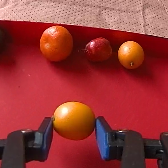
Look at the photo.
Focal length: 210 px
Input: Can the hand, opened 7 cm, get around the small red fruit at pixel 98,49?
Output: yes
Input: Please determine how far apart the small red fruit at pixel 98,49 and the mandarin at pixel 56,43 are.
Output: 5.0 cm
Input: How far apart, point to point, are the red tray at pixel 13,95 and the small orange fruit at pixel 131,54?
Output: 14.3 cm
